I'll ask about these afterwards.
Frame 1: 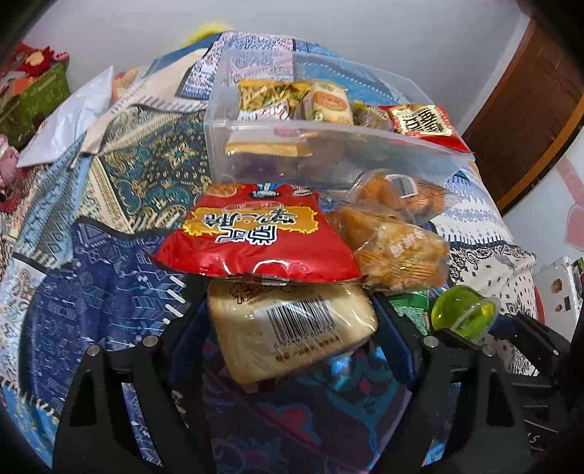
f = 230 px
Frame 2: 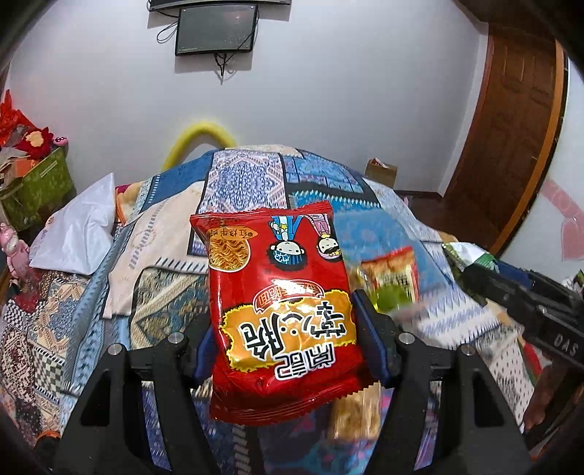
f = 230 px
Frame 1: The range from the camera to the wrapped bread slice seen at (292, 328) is 91 mm.
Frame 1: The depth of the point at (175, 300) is 123 mm.
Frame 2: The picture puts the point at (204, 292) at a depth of 287 mm.
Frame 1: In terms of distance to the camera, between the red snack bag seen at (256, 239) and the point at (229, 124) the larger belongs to the point at (229, 124).
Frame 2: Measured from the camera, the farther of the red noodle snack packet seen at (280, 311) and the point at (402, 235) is the point at (402, 235).
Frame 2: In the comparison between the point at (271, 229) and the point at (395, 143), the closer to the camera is the point at (271, 229).
